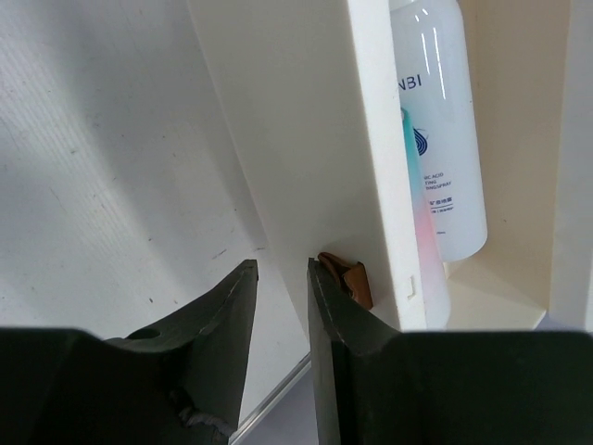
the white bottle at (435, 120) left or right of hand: right
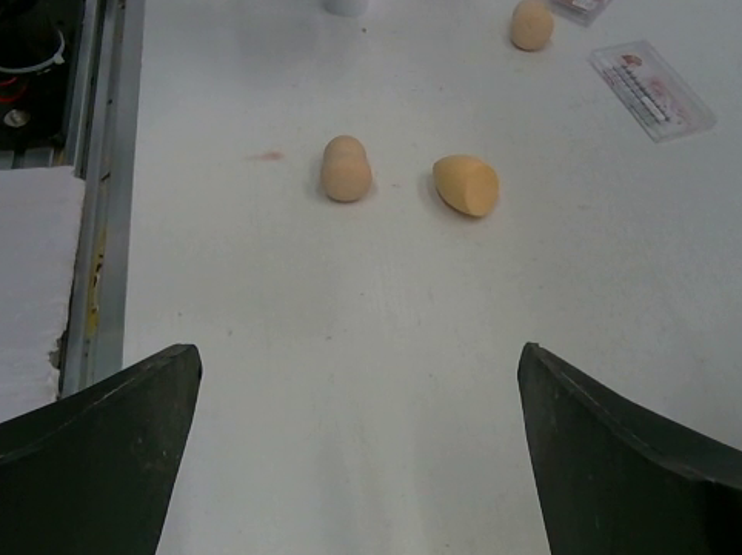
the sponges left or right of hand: left
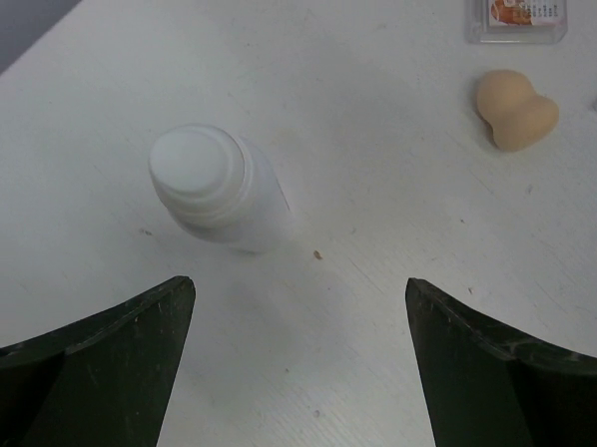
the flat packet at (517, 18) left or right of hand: right
